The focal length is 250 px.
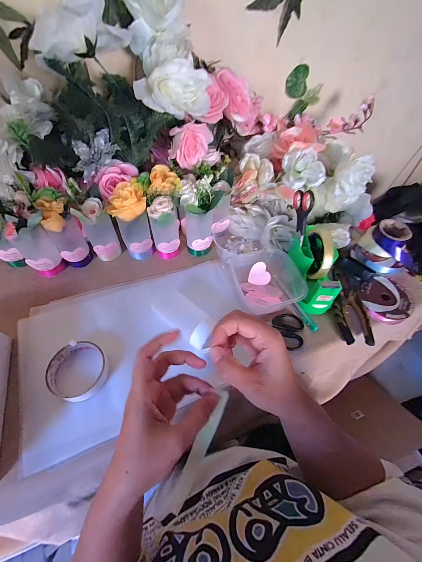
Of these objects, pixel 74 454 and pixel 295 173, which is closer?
pixel 74 454

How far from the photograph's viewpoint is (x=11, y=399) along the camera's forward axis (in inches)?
14.24

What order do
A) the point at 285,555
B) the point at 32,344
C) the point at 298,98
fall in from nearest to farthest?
the point at 285,555
the point at 32,344
the point at 298,98

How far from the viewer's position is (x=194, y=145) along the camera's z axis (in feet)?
1.460

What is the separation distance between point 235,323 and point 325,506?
202mm

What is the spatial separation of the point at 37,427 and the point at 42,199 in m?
0.343

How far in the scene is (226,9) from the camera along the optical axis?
0.436 metres

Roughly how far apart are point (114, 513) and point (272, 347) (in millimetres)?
196

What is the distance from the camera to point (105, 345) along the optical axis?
399 millimetres

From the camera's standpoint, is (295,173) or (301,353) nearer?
(301,353)

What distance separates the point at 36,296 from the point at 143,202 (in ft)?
0.861

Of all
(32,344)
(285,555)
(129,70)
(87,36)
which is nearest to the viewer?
(285,555)

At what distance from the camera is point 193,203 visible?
430 millimetres

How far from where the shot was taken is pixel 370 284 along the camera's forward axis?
491 millimetres

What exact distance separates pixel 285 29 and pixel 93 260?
1.958 ft

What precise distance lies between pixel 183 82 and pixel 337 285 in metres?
0.379

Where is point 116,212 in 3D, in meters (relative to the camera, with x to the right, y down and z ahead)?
(-0.159, -0.115, 0.421)

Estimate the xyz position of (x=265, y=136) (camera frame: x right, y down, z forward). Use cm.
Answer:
(11.7, -31.0, 53.6)

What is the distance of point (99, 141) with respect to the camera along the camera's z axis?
0.437 meters

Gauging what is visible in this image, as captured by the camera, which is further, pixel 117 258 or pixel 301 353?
pixel 117 258

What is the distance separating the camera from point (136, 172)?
47.3cm

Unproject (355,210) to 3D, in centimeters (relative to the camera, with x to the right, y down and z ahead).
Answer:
(33.8, -16.6, 58.5)

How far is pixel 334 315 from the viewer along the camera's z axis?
0.458 m
